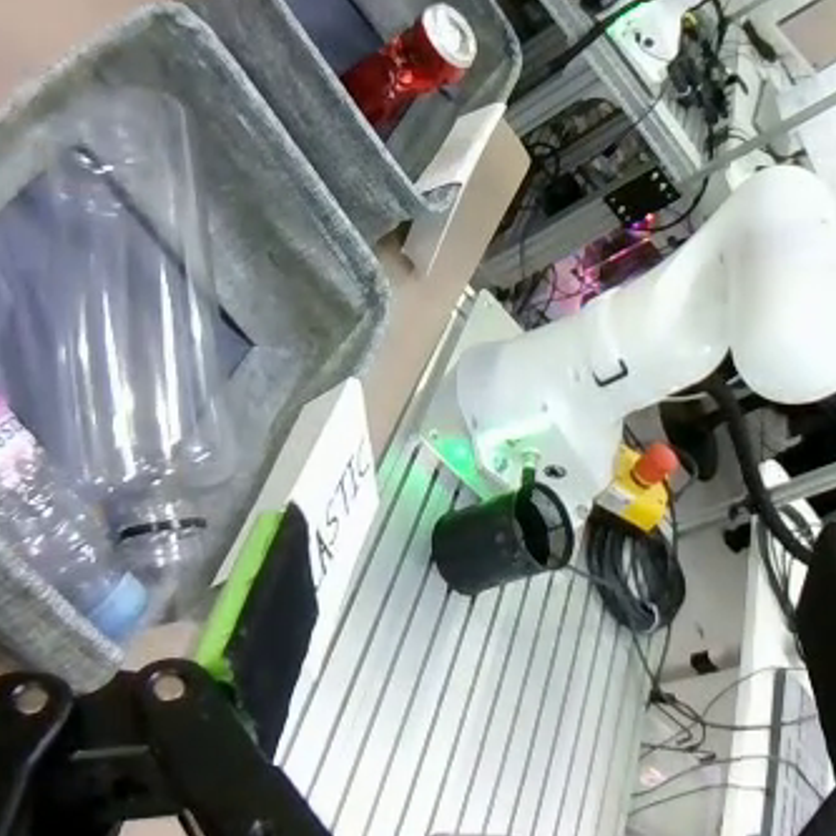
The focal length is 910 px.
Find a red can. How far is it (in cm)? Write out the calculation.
Location: (430, 53)
Endpoints: (392, 38), (433, 90)
Size in pixels = √((433 − 392)² + (90 − 38)²) = 66 px
Physical size ≈ 4.8 cm
Depth = focal length × physical size ÷ size in pixels = 910 × 4.8 ÷ 66 = 66.2 cm
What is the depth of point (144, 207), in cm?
50.1
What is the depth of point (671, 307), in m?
0.81
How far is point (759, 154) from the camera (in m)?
1.92
